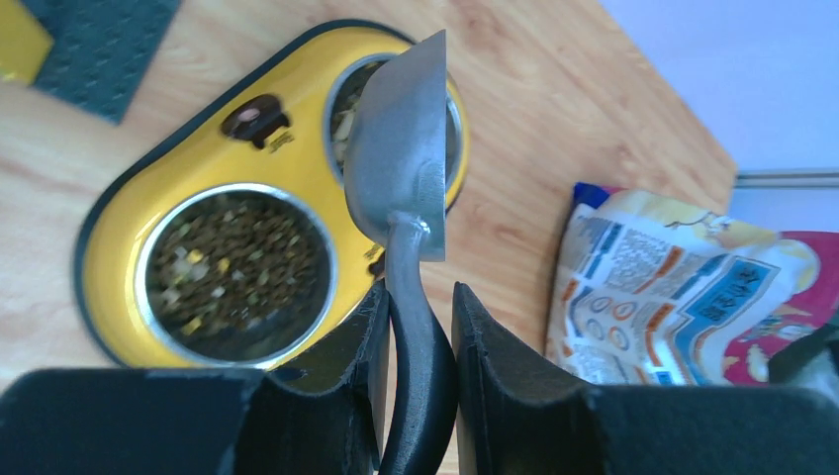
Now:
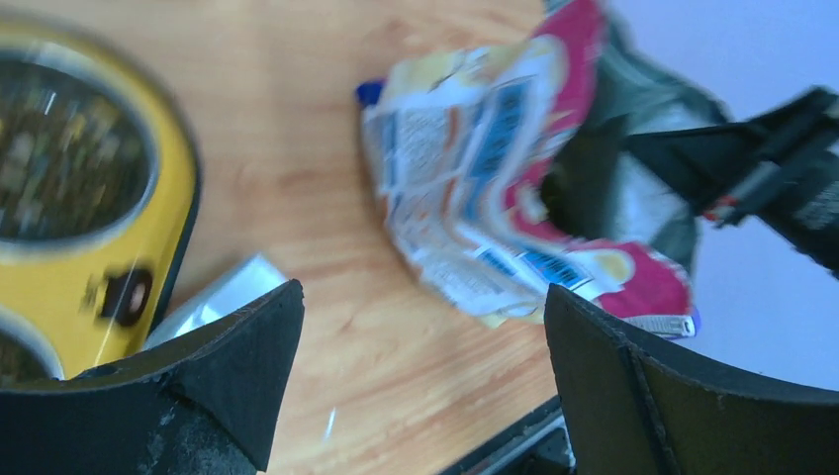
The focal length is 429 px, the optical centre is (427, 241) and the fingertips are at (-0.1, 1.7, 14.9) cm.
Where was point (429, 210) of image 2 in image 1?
[629, 317]
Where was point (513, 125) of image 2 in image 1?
[743, 294]
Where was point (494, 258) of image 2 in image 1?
[669, 380]
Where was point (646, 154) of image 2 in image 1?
out of view
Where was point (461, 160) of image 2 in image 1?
[680, 295]
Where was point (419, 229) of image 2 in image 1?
[603, 324]
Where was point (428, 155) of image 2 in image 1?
[636, 271]
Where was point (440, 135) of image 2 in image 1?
[653, 262]
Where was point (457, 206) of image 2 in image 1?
[667, 329]
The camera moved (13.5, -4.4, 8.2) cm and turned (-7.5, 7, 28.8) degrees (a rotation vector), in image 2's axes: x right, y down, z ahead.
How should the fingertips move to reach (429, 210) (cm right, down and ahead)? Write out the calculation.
Same point in image 1: (629, 317)
Lens distortion: small
With the camera's turn undone = (629, 317) rotated by (7.5, -7, -28.8) degrees = (567, 172)
Parallax in x = 567 - 429 = 138 px
Pixels from centre = 567 - 427 = 140 px
Depth = (focal length * move right - pixels from centre * move ahead) / parallax = (429 * 13.5 - 140 * 8.2) / 138 = (5791.5 - 1148) / 138 = 4643.5 / 138 = 33.6 cm
Right of the camera = (x - centre x) * depth / focal length = (429 - 427) * 33.6 / 429 = 0.2 cm
Down from the camera = (y - centre y) * depth / focal length = (210 - 241) * 33.6 / 429 = -2.4 cm
From the fingertips = (right, down, depth) - fingertips = (0.2, -2.4, 33.6) - (-0.1, 1.7, 14.9) = (0.3, -4.1, 18.7) cm
Between the fingers? no
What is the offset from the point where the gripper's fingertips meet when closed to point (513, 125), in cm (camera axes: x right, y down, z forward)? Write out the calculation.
Same point in image 1: (743, 294)
Lens distortion: small
With the camera's turn undone = (743, 294) rotated by (7.5, -7, -28.8) degrees = (648, 102)
Parallax in x = 648 - 513 = 135 px
Pixels from centre = 648 - 427 = 221 px
Depth = (focal length * move right - pixels from centre * move ahead) / parallax = (429 * 13.5 - 221 * 8.2) / 135 = (5791.5 - 1812.2) / 135 = 3979.3 / 135 = 29.5 cm
Right of the camera = (x - centre x) * depth / focal length = (513 - 427) * 29.5 / 429 = 5.9 cm
Down from the camera = (y - centre y) * depth / focal length = (125 - 241) * 29.5 / 429 = -8.0 cm
From the fingertips = (right, down, depth) - fingertips = (5.9, -8.0, 29.5) - (-0.1, 1.7, 14.9) = (6.0, -9.7, 14.6) cm
Between the fingers? no
